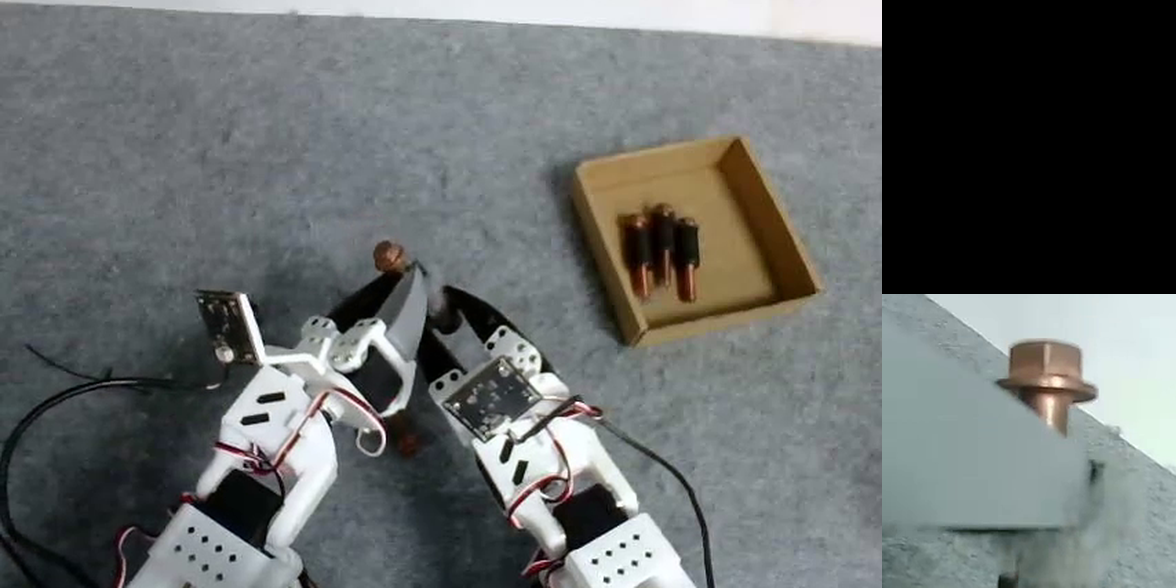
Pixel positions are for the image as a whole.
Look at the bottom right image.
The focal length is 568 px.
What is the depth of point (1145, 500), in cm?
42.6
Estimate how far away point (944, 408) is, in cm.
6.5
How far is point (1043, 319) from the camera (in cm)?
50.7
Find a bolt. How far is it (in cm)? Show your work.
Pixel: (1049, 369)
Endpoints: (1013, 346), (1083, 402)
Size in pixels = √((1083 - 1013)² + (402 - 346)²) = 90 px
Actual size ≈ 1.7 cm
Depth = focal length · actual size / size in pixels = 568 · 1.7 / 90 = 10.7 cm
